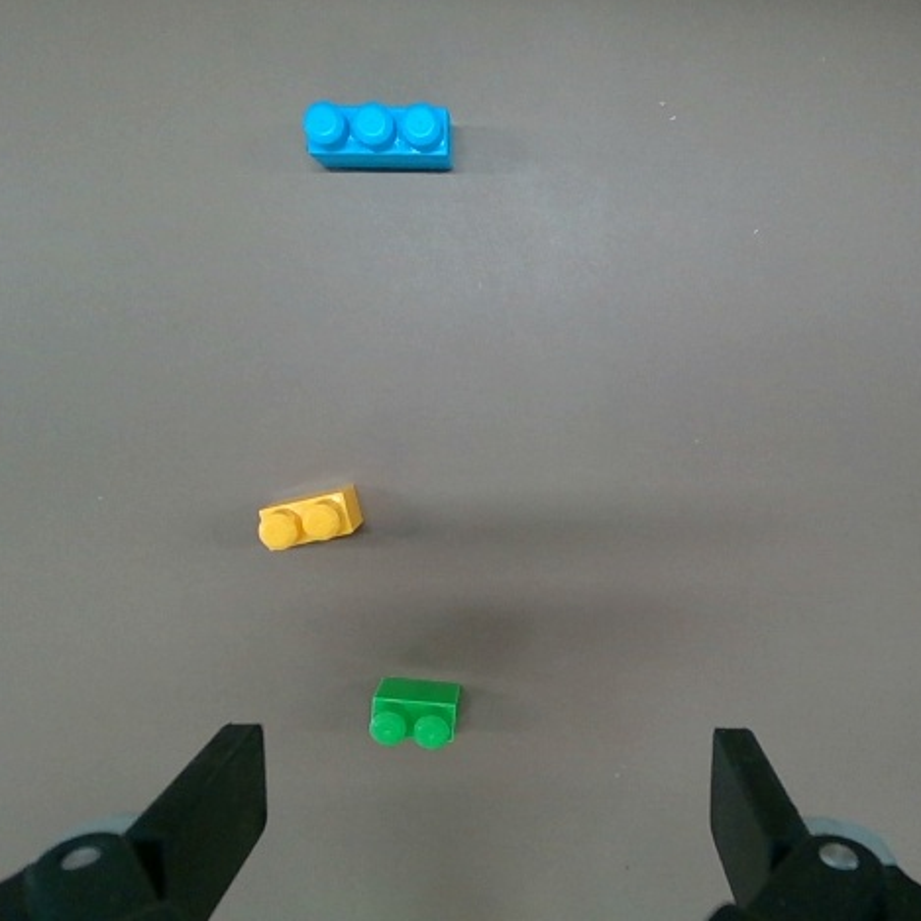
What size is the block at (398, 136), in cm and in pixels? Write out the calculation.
Actual span ~ 9.4 cm
Endpoints: (307, 136), (450, 136)
Span in the image = 450 - 307 = 143 px
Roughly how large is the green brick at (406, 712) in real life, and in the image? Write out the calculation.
Actual span ~ 6.4 cm
Endpoints: (371, 709), (457, 717)
Span in the image = sqrt((457 - 371)**2 + (717 - 709)**2) = 86 px
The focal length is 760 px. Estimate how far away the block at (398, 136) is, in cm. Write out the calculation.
Distance = focal length * actual span / span in the image = 760 * 9.4 / 143 = 50.0 cm
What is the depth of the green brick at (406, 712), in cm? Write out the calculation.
Distance = focal length * actual span / span in the image = 760 * 6.4 / 86 = 56.6 cm
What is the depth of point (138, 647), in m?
0.597
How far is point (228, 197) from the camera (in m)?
0.548
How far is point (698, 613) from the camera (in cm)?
60.3
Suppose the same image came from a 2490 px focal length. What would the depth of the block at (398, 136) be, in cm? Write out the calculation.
Distance = focal length * actual span / span in the image = 2490 * 9.4 / 143 = 163.7 cm
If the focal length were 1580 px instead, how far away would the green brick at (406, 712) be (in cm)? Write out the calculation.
Distance = focal length * actual span / span in the image = 1580 * 6.4 / 86 = 117.6 cm
